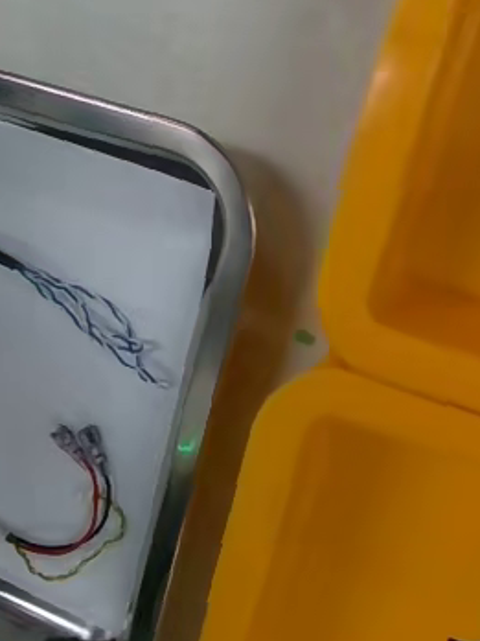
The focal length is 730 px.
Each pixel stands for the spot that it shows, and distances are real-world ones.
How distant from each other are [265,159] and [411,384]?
111 millimetres

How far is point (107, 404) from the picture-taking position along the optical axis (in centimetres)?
31.5

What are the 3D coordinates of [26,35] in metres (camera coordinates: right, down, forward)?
(-0.085, -0.114, 0.293)

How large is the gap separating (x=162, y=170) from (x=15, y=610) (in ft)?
0.722

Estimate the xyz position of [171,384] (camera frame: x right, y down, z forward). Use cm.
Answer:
(-2.8, 2.6, 30.3)

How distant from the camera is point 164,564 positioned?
290 millimetres

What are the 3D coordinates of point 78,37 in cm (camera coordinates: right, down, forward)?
(-6.3, -11.1, 28.7)

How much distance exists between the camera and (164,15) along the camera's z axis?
0.900ft

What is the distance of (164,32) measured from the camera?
0.276 meters

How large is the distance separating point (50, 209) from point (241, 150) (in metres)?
0.084

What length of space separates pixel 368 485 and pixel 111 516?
11.7 cm

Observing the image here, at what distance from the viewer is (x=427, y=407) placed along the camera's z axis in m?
0.208

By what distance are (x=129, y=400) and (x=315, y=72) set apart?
0.152m

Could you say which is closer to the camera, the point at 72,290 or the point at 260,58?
the point at 260,58

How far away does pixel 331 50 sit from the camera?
259 mm

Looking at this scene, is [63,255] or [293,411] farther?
[63,255]

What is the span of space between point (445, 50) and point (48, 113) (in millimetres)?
144

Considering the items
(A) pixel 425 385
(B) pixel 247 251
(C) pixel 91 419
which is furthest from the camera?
(C) pixel 91 419

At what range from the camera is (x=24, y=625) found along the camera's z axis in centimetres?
34.5

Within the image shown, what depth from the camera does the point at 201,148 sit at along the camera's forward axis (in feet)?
0.815

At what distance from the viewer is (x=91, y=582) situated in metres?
0.339

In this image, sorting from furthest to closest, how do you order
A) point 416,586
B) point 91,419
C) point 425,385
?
point 91,419
point 416,586
point 425,385

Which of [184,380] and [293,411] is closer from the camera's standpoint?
[293,411]
